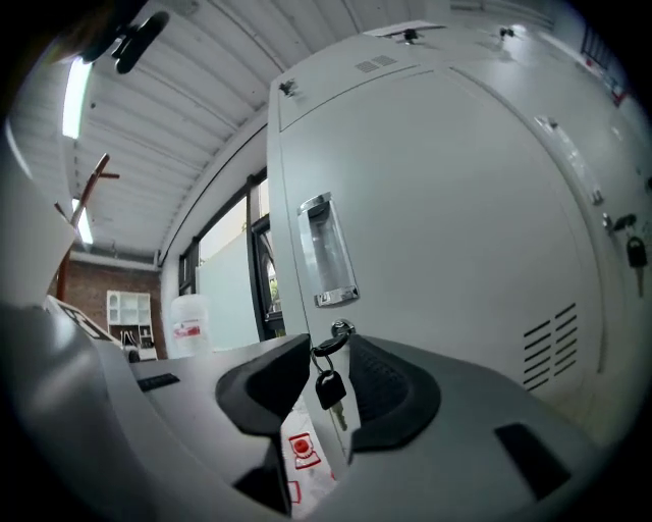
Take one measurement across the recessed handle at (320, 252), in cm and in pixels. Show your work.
True span ≈ 4.3 cm
Endpoints: (303, 257), (346, 245)
Span in pixels = √((346 − 303)² + (257 − 245)²) = 45 px
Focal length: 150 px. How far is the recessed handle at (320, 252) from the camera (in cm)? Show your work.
Depth = focal length × true span / span in pixels = 150 × 4.3 / 45 = 14.3 cm
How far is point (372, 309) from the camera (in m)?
0.114
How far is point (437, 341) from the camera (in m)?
0.089
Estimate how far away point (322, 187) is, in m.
0.152
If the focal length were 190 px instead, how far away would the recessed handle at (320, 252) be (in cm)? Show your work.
Depth = focal length × true span / span in pixels = 190 × 4.3 / 45 = 18.2 cm
